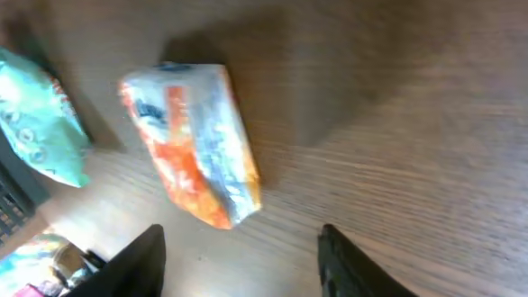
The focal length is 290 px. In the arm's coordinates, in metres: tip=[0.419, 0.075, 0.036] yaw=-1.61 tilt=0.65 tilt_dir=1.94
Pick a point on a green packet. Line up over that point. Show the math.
Green packet: pixel (24, 95)
Where the gripper would land: (298, 161)
Offset right in the picture ~ -0.202 m
Offset up in the picture ~ -0.023 m, after correcting for the viewing angle (in raw pixels, the point is above the landing spot)
Picture right, in the arm's axes = (cos(yaw), sin(yaw)) = (cos(-1.61), sin(-1.61)) = (-0.039, -0.999)
Picture up, in the arm's axes = (-sin(yaw), cos(yaw)) = (0.999, -0.039)
Move = offset right * picture right + offset up * picture up = -0.202 * (-0.039, -0.999) + (-0.023) * (0.999, -0.039) = (-0.015, 0.203) m
Target = tip + move = (0.419, 0.075) + (-0.015, 0.203) = (0.404, 0.278) m
Length of the move = sqrt((-0.015)**2 + 0.203**2) = 0.204 m
Already lined up (within 0.02 m)? 0.204 >= 0.02, so no
